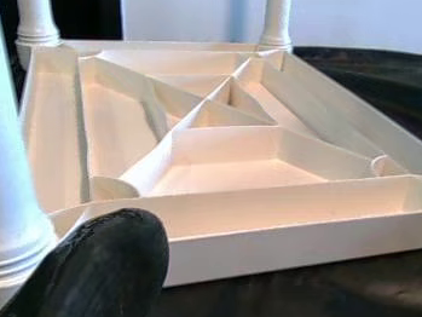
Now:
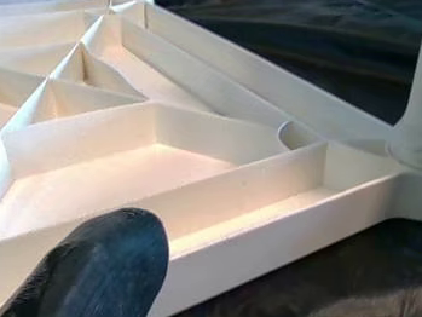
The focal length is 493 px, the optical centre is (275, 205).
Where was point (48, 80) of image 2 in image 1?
[206, 100]
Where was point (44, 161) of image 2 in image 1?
[194, 156]
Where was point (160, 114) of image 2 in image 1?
[283, 136]
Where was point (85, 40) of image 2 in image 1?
[235, 75]
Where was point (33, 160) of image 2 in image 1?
[187, 153]
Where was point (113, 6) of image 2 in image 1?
[259, 51]
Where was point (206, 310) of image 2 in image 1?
[294, 273]
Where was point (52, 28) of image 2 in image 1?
[210, 63]
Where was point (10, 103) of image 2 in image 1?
[176, 112]
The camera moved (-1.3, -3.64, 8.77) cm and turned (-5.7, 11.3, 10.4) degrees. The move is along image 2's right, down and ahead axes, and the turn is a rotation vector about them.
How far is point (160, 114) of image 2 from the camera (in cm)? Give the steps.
Match in image 1: (283, 136)
Lens distortion: small
Corrected for the turn = (283, 136) rotated by (5.7, -11.3, -10.4) degrees = (167, 92)
Shift in y = 92 − 114 = -22 px
Pixels from centre = 92 − 205 = -113 px
Depth = (focal length × move down − pixels from centre × move ahead) ÷ shift = (493 × (-3.64) − (-113) × 8.77) ÷ (-22) = (-1794.52 − (-991.01)) ÷ (-22) = -803.51 ÷ (-22) = 36.5 cm
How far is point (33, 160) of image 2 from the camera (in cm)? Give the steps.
Match in image 1: (187, 153)
Lens distortion: small
Corrected for the turn = (187, 153) rotated by (5.7, -11.3, -10.4) degrees = (66, 126)
Shift in y = 126 − 160 = -34 px
Pixels from centre = 126 − 205 = -79 px
Depth = (focal length × move down − pixels from centre × move ahead) ÷ shift = (493 × (-3.64) − (-79) × 8.77) ÷ (-34) = (-1794.52 − (-692.83)) ÷ (-34) = -1101.69 ÷ (-34) = 32.4 cm
